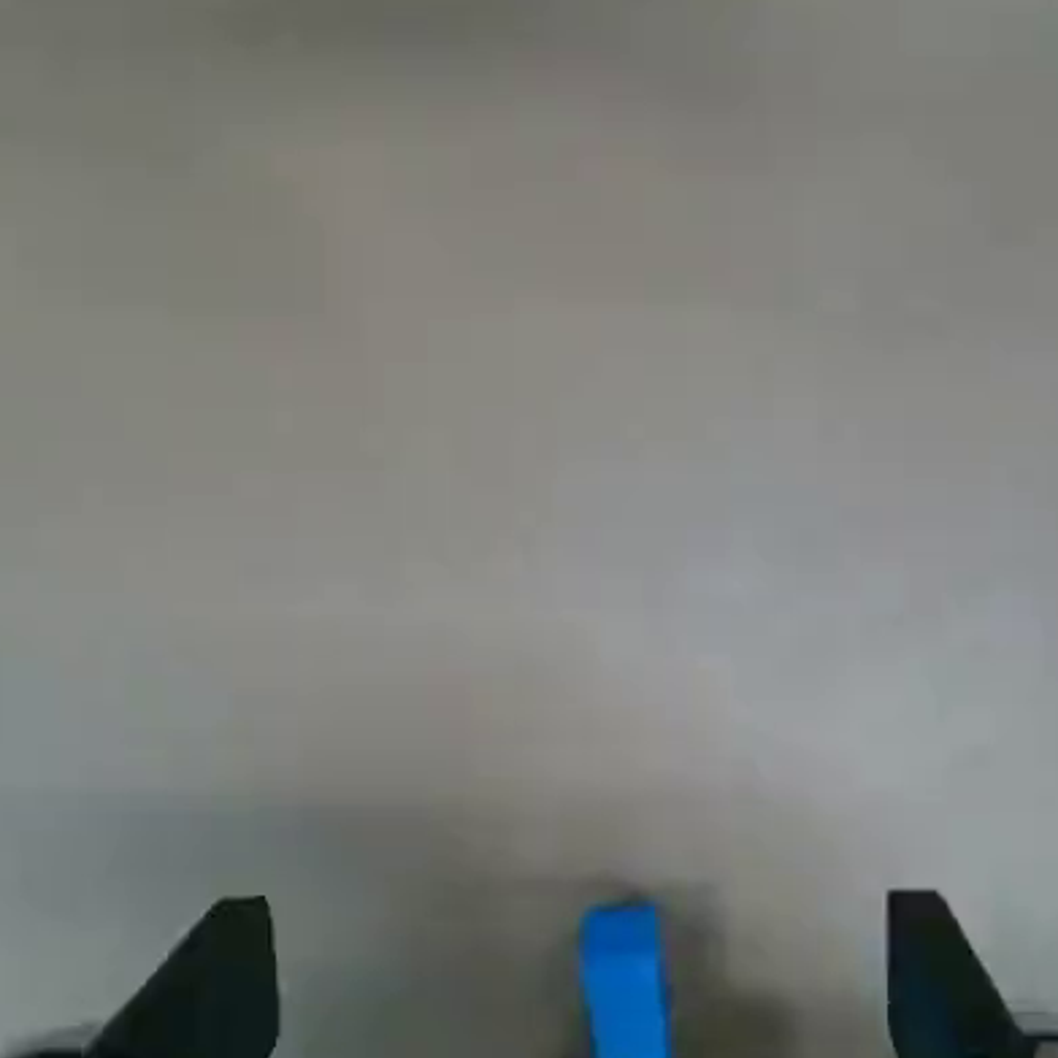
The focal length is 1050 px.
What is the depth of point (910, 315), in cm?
23.4
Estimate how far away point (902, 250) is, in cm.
22.9
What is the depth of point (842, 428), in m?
0.243
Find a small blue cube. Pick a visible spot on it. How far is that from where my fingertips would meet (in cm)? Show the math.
Where the fingertips would meet: at (590, 899), depth ≈ 15.6 cm
Small blue cube: at (623, 972), depth ≈ 26.1 cm
Forward = object depth - fingertip depth = 26.1 - 15.6 = 10.5 cm
Right of the fingertips ≈ 0.3 cm
Down from the fingertips ≈ 5.6 cm
Total distance = √(forward² + right² + down²) = √(10.5² + 0.3² + 5.6²) = 11.9 cm
